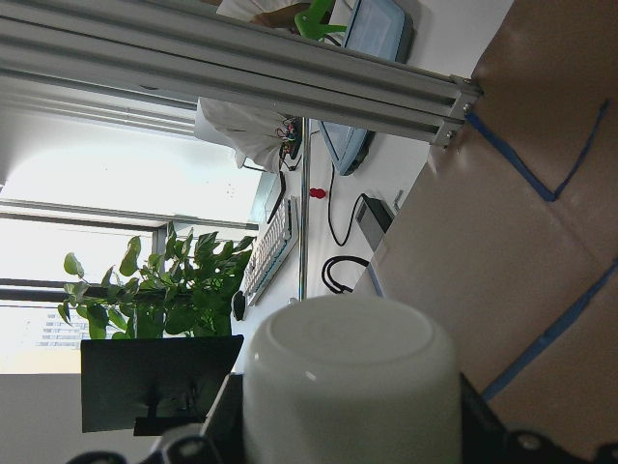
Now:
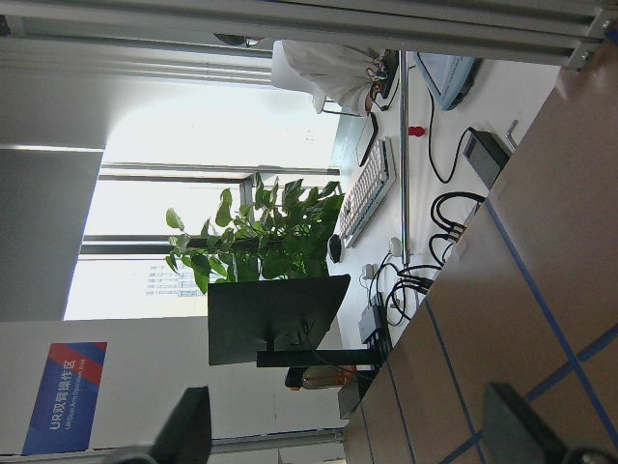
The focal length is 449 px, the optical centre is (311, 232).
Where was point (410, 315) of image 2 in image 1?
hidden
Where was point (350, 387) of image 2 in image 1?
out of view
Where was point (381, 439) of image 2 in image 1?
out of view
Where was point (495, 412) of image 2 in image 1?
on the gripper
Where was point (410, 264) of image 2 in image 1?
hidden
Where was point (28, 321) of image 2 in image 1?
out of view
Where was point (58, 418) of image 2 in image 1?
out of view
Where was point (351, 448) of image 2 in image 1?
out of view
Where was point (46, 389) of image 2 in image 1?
out of view
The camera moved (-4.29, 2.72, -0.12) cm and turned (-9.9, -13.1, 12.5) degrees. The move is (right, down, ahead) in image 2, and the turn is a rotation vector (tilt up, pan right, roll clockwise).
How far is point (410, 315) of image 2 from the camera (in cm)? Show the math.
Match in image 1: hidden, so can't triangulate
Estimated depth ≈ 98.9 cm
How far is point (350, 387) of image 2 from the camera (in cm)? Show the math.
Match in image 1: out of view, so can't triangulate
Estimated depth ≈ 125.6 cm
